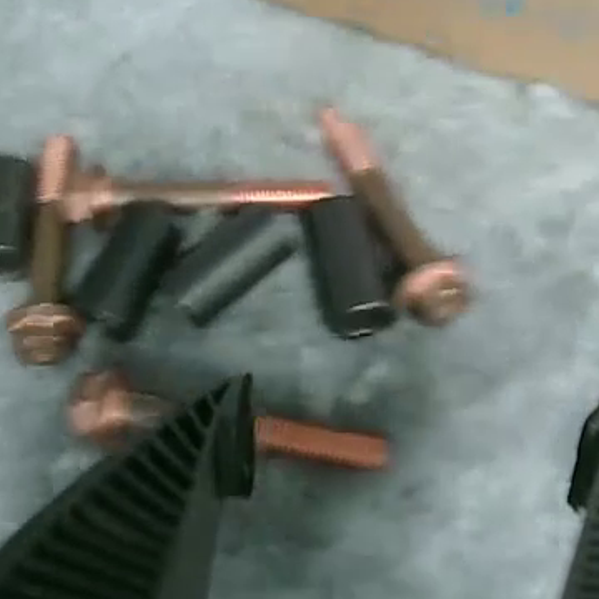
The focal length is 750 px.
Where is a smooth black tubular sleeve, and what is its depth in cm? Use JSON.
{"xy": [343, 252], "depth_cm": 19.1}
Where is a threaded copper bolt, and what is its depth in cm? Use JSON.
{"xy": [105, 410], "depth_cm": 17.6}
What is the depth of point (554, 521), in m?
0.17
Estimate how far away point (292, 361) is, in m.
0.19
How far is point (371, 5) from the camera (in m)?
0.23
